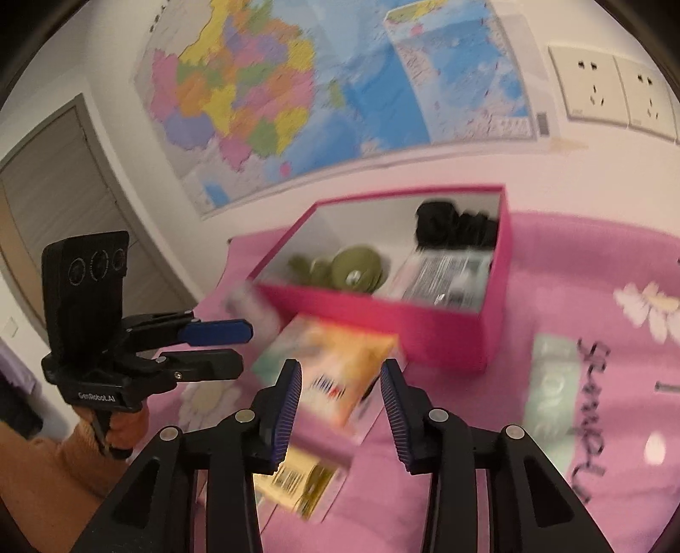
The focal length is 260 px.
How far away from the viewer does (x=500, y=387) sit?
7.24 inches

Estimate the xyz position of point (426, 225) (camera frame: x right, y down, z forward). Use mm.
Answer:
(95, -83, 274)

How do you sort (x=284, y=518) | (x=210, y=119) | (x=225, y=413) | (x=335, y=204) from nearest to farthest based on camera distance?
(x=284, y=518), (x=225, y=413), (x=335, y=204), (x=210, y=119)

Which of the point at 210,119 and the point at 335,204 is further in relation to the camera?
the point at 210,119

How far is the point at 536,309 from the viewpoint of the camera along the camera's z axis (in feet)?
0.719

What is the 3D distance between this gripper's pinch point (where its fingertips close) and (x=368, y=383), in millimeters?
75

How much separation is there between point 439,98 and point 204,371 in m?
0.346

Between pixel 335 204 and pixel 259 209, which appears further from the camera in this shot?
pixel 259 209

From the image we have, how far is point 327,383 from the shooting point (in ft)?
0.661

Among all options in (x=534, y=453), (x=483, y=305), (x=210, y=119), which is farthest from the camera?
(x=210, y=119)

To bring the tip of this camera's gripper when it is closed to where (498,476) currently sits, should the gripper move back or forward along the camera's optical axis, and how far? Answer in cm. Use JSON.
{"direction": "back", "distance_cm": 7.6}

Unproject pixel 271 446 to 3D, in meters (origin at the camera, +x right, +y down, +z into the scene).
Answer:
(-0.021, 0.044, 0.067)

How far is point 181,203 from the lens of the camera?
0.781 m

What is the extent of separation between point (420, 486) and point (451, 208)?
0.275m

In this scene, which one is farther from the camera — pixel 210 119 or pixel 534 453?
pixel 210 119

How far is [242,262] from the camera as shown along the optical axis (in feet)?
2.069

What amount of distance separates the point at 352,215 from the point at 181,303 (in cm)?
141.5

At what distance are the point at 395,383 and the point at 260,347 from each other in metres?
0.213

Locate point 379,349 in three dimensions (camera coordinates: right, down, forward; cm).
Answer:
(3.1, 4.1, 21.2)

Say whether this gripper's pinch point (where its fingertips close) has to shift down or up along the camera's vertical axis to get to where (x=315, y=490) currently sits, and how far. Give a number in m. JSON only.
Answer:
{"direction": "down", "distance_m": 0.110}

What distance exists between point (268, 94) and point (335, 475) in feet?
1.664

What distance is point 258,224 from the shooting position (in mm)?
612

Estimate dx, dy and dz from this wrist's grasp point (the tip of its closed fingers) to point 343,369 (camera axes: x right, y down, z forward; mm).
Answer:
(0, 20, 77)

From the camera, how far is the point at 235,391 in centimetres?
31.3

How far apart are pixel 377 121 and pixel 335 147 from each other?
0.281 ft

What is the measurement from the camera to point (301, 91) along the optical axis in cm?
29.3

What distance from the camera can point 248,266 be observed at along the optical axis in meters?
0.612
